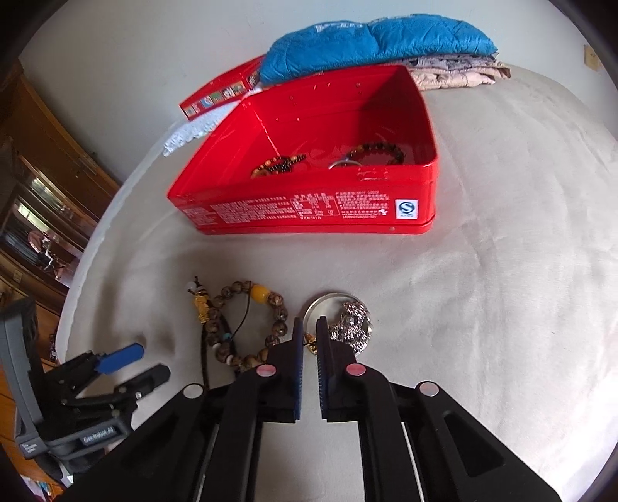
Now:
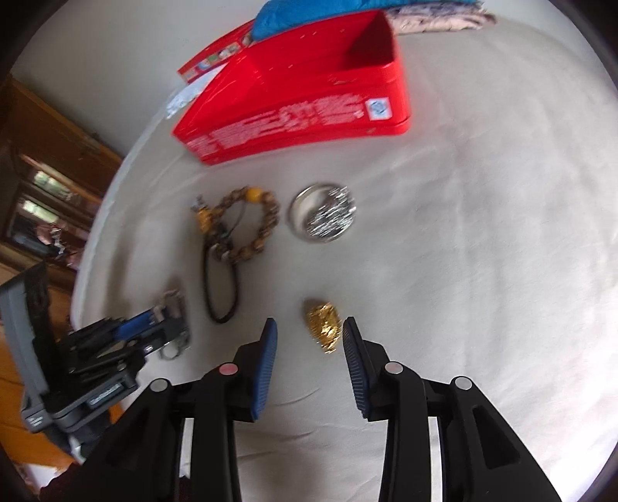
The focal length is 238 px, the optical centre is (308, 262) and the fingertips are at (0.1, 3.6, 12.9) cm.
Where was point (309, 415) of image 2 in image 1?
out of view
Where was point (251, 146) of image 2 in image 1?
[256, 226]
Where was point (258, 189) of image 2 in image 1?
[264, 288]
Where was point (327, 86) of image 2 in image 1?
[352, 180]
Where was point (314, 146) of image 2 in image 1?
[329, 237]
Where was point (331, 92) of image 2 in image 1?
[356, 187]
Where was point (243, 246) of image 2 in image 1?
[248, 355]
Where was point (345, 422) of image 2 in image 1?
out of view
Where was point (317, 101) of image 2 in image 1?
[338, 194]
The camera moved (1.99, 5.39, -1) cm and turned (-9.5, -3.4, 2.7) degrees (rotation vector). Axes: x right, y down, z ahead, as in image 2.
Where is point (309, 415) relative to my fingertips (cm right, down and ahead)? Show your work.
In image 1: out of view, so can't triangulate
Depth by eye ≈ 12.7 cm
Right of the camera ≈ 0.0 cm
Down from the camera ≈ 9.6 cm
From the fingertips = (right, down, depth) - fingertips = (0.0, 9.6, 12.7) - (0.1, 3.6, 12.9) = (-0.1, 6.0, -0.2) cm
Between the fingers? no
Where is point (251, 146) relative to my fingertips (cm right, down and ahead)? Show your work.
In image 1: (256, 226)
Lens distortion: too large to triangulate
Depth by eye ≈ 21.9 cm
Right of the camera ≈ -5.9 cm
Down from the camera ≈ -12.0 cm
From the fingertips = (right, down, depth) - fingertips = (-5.9, -12.0, 21.9) - (0.1, 3.6, 12.9) = (-6.0, -15.6, 9.0) cm
Between the fingers? no
